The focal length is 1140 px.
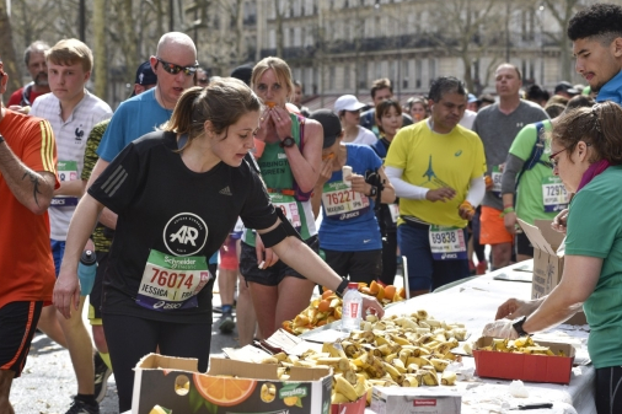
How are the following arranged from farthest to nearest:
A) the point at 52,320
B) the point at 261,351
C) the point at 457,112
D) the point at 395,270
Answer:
the point at 395,270 > the point at 457,112 > the point at 52,320 > the point at 261,351

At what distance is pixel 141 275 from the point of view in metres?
4.57

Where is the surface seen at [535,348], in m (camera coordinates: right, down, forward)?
(0.86, 0.54, 4.40)

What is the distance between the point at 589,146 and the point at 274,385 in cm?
169

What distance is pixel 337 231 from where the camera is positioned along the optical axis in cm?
815

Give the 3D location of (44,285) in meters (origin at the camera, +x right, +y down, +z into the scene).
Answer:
(-1.21, 0.36, 5.22)

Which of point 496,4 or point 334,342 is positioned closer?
point 334,342

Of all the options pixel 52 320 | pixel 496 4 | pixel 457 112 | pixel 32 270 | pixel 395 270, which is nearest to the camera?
pixel 32 270

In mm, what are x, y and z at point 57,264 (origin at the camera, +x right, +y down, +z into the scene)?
(-1625, 370, 7328)

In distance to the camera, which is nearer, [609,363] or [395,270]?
[609,363]

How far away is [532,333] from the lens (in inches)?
182

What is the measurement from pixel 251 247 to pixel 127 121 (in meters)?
1.25

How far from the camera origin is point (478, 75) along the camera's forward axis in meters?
77.2

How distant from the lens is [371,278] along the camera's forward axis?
819 centimetres

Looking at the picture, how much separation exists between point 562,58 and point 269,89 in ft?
197

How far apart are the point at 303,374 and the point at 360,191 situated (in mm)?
4653

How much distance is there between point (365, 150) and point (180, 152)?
4.02 meters

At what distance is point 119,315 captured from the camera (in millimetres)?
4636

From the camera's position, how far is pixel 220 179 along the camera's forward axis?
4.61 metres

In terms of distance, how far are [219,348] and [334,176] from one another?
1.81 metres

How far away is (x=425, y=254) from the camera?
337 inches

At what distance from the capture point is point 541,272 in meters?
5.76

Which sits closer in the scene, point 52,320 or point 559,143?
point 559,143
